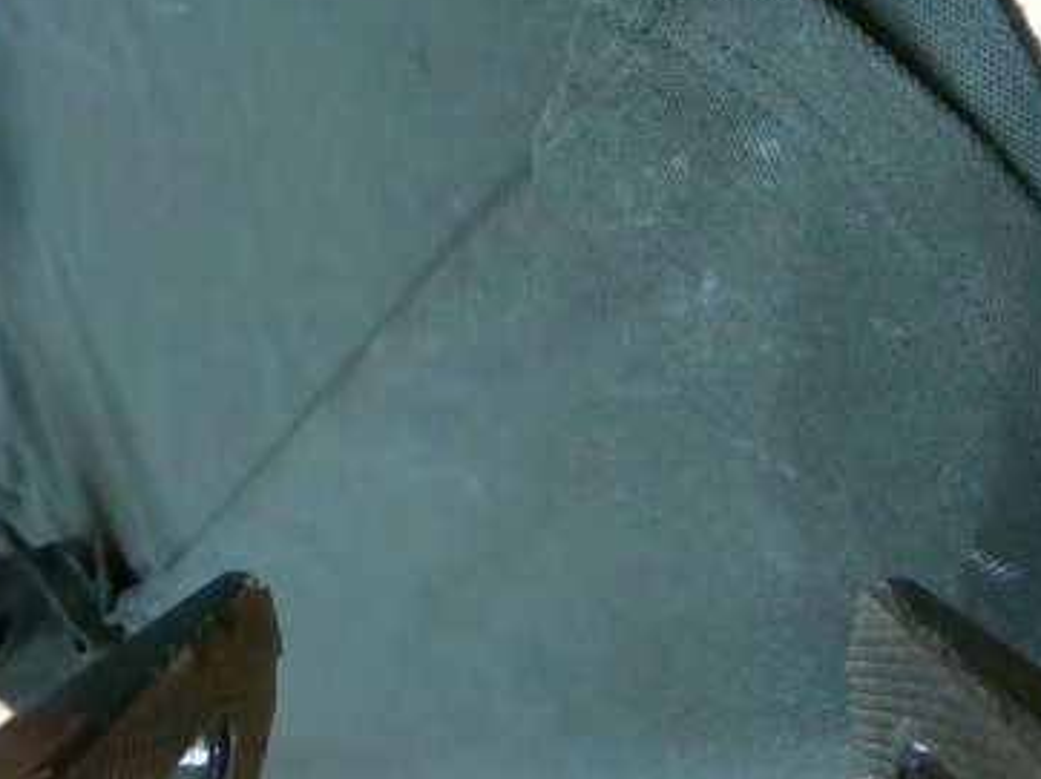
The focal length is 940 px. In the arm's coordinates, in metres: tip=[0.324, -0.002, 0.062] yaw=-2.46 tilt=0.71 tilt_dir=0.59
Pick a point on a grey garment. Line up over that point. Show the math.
Grey garment: at (714, 349)
Going straight down, the gripper lands at: (870, 376)
Offset right in the picture ≈ -0.029 m
Offset up in the picture ≈ -0.004 m
Picture right, in the arm's axes = (cos(yaw), sin(yaw)) = (cos(-2.46), sin(-2.46)) = (-0.777, -0.630)
Picture up, in the arm's axes = (-sin(yaw), cos(yaw)) = (0.630, -0.777)
Move = offset right * picture right + offset up * picture up = -0.029 * (-0.777, -0.630) + (-0.004) * (0.630, -0.777) = (0.020, 0.021) m
Goal = tip + move = (0.324, -0.002) + (0.020, 0.021) = (0.344, 0.019) m
Length of the move = sqrt(0.020^2 + 0.021^2) = 0.029 m
Lined up already (within 0.02 m)? 0.029 >= 0.02, so no
